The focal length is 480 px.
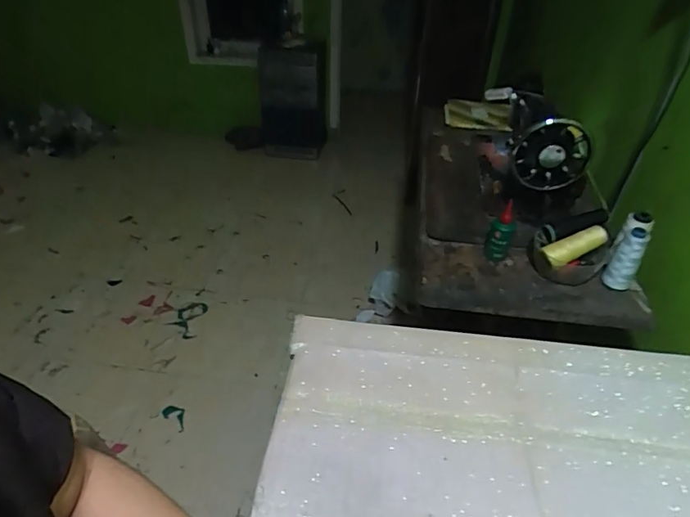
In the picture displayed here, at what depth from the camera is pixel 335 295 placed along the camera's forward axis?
1883 millimetres

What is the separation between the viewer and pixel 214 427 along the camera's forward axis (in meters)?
1.436

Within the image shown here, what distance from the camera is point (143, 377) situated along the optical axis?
61.23 inches

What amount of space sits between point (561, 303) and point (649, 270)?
0.183 meters

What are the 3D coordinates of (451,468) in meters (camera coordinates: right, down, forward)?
(0.127, 0.252, 0.574)

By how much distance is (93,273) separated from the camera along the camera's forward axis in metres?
1.845

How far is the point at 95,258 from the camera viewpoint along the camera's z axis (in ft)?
6.262

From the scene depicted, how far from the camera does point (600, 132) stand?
1042 mm

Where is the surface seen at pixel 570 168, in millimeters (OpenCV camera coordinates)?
(387, -155, 826)

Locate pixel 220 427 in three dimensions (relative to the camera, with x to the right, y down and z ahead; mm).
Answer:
(-378, 512, 1436)

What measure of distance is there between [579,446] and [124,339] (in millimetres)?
1492

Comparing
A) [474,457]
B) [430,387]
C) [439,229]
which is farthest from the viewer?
[439,229]

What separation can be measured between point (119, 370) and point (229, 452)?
0.491 metres

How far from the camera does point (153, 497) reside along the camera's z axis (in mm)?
349

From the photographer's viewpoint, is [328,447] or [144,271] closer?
[328,447]

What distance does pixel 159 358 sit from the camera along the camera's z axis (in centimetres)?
161.1

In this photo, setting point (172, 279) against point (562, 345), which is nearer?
point (562, 345)

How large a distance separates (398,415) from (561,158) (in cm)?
51.5

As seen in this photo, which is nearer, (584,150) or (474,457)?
(474,457)

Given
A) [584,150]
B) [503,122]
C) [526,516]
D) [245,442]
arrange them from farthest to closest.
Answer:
[245,442] > [503,122] > [584,150] > [526,516]

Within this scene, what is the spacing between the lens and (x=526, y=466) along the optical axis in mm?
577

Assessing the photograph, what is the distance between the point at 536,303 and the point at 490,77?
167.4 centimetres

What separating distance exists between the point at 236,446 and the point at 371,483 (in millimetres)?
952
